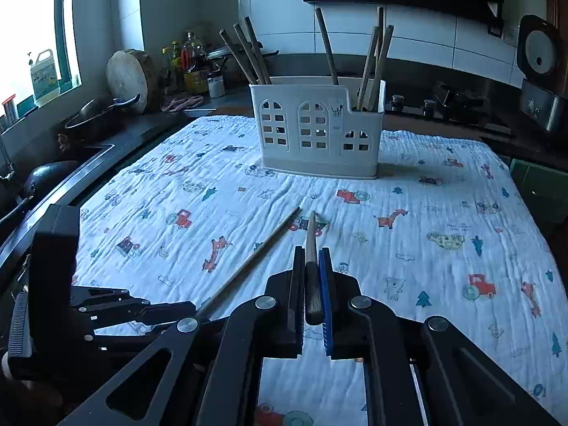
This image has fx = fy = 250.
- Before I do anything, I need to know how wide the holder at <317, 127> is. [centimetres] Number only.
= 18.6
- Report the point-to-point distance between the holder at <317, 127> and the cartoon-print cloth at <431, 281>. [centimetres] Number only.
= 24.6
- I'd like to know which is nearer the camera: the cartoon-print cloth at <431, 281> or the round board at <128, 78>.
= cartoon-print cloth
- From this vantage point, how far off is the holder at <317, 127>, in centimetres? Number only.
= 34.3
